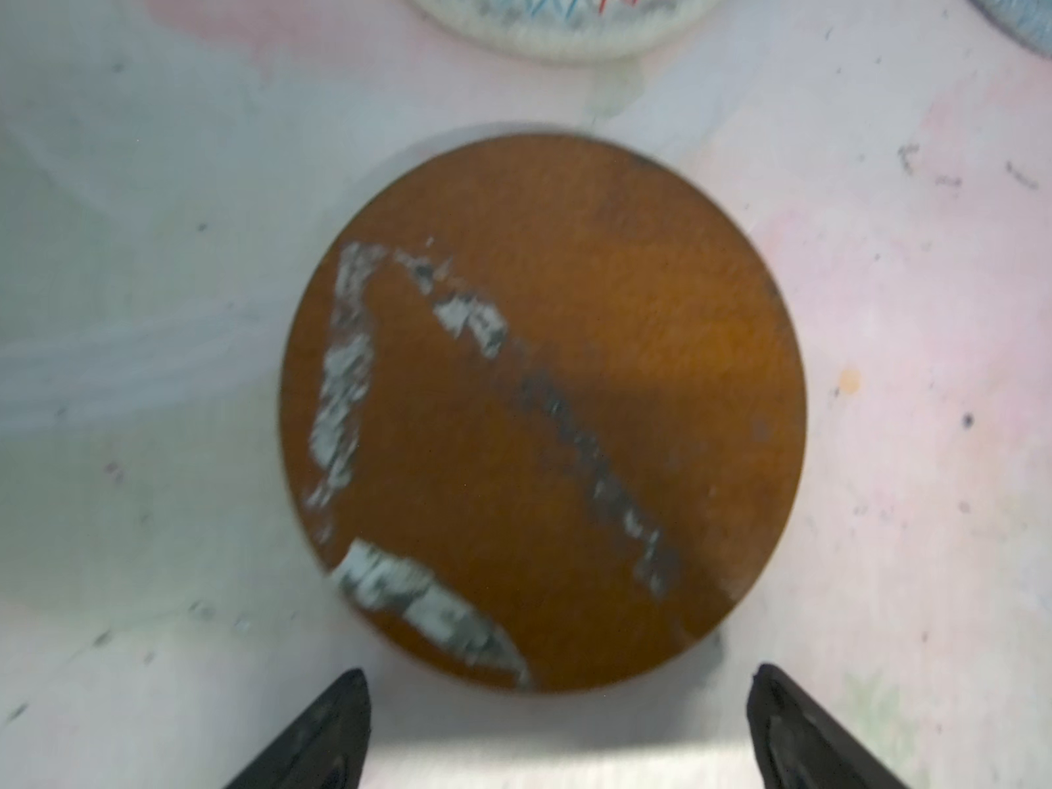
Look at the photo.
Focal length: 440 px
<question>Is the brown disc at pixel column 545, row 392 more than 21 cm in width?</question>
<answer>no</answer>
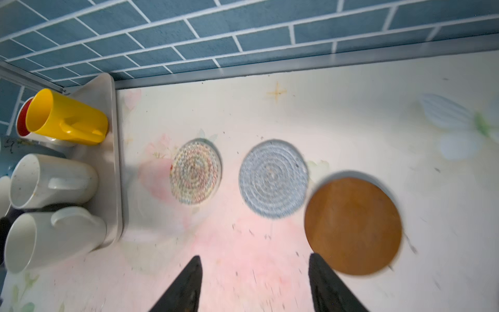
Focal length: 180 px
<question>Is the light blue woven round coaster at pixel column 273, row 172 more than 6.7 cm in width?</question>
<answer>yes</answer>
